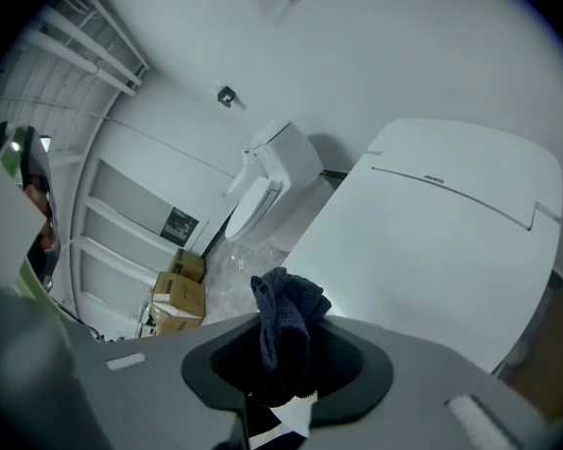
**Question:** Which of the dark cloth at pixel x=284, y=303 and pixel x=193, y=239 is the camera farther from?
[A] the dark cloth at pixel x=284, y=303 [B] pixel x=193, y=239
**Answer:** B

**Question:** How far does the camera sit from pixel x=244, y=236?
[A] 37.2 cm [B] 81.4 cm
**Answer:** B

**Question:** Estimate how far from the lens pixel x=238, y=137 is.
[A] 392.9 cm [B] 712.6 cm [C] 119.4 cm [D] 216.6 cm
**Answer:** D

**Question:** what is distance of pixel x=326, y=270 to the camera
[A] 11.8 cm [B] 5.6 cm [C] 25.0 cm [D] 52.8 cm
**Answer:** C

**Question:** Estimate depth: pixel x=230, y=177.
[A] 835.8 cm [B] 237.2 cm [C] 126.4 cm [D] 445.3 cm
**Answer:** B

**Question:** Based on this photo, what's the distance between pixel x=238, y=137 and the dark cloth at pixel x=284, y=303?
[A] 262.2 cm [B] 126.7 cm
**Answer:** A

